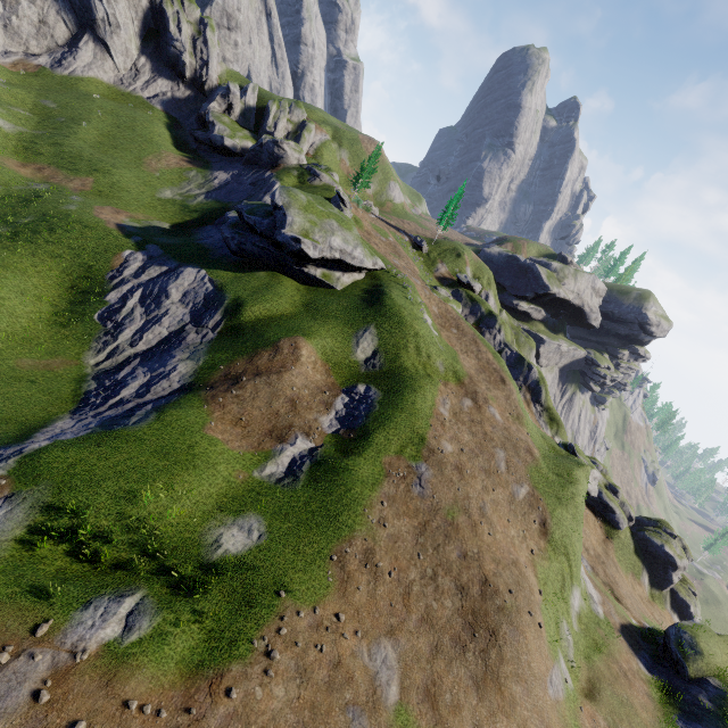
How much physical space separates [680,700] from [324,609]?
2420cm

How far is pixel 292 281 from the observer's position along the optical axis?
3538cm

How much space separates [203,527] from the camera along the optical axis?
54.0ft

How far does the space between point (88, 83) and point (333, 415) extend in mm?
64574

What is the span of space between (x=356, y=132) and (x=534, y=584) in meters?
77.6

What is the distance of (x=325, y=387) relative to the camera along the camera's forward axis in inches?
1073

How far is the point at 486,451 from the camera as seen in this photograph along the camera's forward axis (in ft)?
87.5

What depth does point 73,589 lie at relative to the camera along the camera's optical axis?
12523 mm

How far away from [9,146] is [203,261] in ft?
95.1

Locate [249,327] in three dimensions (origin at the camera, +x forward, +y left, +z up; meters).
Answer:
(29.55, 9.28, 3.00)

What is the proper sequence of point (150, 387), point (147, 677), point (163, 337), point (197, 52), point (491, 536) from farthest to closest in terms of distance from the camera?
point (197, 52) → point (163, 337) → point (150, 387) → point (491, 536) → point (147, 677)

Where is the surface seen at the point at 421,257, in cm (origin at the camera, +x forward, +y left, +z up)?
(5712, -902, 1669)

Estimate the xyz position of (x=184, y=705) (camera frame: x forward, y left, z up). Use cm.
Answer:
(1074, 529, -1009)

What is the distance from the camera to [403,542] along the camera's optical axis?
18.6 m

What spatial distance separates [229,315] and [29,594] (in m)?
21.6

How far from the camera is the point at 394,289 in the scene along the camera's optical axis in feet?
120

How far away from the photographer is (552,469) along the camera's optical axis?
28.4m

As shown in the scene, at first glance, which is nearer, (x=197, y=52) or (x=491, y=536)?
(x=491, y=536)

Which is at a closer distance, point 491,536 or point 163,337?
point 491,536

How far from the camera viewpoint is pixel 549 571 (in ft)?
73.3

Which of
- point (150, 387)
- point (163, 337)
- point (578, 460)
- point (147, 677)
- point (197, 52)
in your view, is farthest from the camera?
point (197, 52)

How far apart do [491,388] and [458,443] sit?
10.5 m

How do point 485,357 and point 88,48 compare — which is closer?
point 485,357
